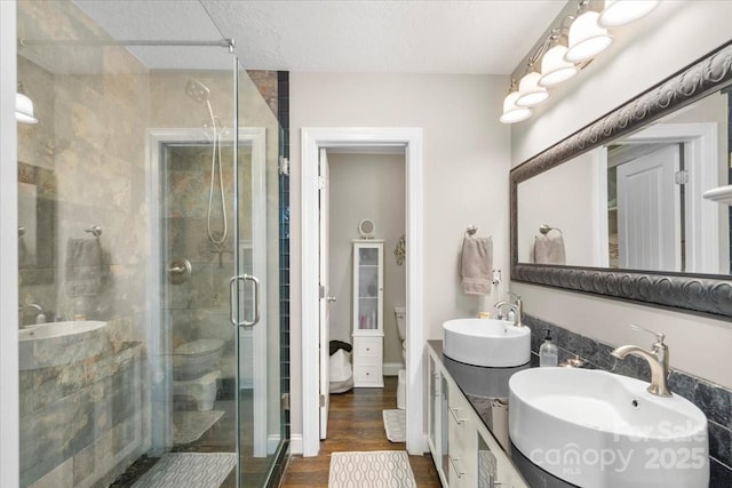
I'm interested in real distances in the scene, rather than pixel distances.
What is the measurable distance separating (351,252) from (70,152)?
240 cm

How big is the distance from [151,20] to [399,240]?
2.50 m

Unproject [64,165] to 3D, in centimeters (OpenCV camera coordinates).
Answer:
(-106, -28, 115)

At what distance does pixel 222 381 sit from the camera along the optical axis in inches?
64.6

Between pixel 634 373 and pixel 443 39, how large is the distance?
69.4 inches

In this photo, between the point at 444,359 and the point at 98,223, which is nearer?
the point at 98,223

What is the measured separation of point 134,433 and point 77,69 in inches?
63.3

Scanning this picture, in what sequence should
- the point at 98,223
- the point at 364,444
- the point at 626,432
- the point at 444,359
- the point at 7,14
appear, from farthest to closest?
the point at 364,444, the point at 444,359, the point at 98,223, the point at 626,432, the point at 7,14

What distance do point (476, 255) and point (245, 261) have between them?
4.41 feet

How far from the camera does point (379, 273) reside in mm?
3193

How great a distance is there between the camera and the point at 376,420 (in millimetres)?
2477

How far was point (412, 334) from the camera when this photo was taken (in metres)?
2.10

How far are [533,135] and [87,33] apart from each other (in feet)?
6.94

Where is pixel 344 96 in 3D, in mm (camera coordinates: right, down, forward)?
(-137, -952, 2111)

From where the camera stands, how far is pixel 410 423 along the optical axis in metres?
2.10

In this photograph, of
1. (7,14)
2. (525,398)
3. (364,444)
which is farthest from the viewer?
(364,444)

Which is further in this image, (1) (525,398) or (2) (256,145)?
(2) (256,145)

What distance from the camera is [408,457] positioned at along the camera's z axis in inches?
81.0

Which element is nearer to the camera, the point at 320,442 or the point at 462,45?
the point at 462,45

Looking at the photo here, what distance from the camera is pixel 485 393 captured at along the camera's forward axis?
1.29 metres

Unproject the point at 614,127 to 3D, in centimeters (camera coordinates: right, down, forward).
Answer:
(95, -44, 124)

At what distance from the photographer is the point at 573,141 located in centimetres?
150

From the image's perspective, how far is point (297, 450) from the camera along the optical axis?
82.6 inches
